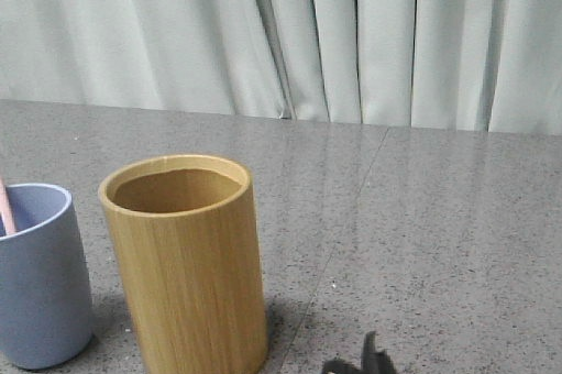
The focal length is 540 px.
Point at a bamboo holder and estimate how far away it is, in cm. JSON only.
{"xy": [167, 204], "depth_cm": 34.6}
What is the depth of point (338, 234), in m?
0.514
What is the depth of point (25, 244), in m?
0.312
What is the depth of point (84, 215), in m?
0.552
